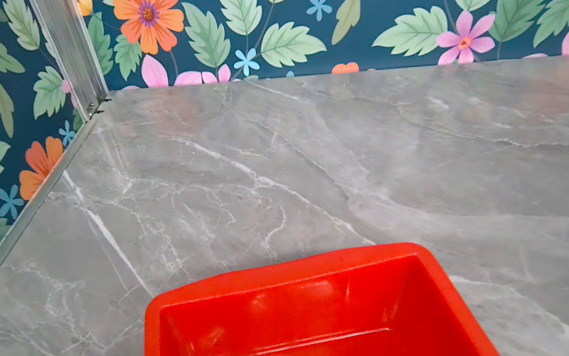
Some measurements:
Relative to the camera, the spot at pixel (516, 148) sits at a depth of 34 centimetres.
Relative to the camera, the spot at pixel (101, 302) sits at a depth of 23 centimetres.
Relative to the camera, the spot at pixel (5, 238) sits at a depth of 28 centimetres.
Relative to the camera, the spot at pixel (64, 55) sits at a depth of 46 centimetres.
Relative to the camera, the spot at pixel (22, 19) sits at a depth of 39 centimetres.
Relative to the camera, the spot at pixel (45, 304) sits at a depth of 23 centimetres.
